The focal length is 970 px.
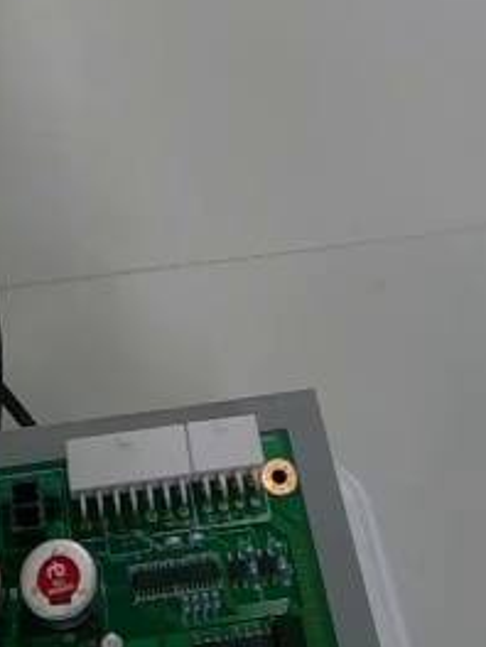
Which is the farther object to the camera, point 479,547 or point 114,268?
point 114,268

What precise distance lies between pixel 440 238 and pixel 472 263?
1.9cm

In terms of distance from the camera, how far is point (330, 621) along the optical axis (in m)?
0.250

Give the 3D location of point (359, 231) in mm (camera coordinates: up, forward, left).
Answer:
(46, 479, -56)

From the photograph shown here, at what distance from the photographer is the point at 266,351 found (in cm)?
44.7

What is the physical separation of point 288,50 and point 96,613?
368mm

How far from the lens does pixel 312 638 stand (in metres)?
0.248

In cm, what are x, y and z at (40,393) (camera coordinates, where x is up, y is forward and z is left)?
(-3.0, 42.8, 8.9)

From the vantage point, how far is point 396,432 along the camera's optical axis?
0.434 m

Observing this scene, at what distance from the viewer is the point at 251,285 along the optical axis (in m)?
0.461

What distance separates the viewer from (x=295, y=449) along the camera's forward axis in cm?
26.8

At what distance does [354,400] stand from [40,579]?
0.230 meters

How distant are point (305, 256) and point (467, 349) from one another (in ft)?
0.276

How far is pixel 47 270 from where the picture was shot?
454 millimetres

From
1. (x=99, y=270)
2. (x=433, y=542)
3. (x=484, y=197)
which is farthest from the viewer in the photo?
(x=484, y=197)

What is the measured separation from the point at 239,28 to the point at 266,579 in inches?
14.33

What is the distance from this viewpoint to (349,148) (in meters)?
0.501

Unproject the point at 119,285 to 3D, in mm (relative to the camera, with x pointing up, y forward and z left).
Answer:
(18, 455, 58)

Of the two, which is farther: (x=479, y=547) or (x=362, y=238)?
(x=362, y=238)

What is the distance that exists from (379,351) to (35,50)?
0.248 meters

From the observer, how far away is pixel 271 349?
448mm

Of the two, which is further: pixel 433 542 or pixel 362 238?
pixel 362 238

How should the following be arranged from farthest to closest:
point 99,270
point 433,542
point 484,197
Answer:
point 484,197 → point 99,270 → point 433,542
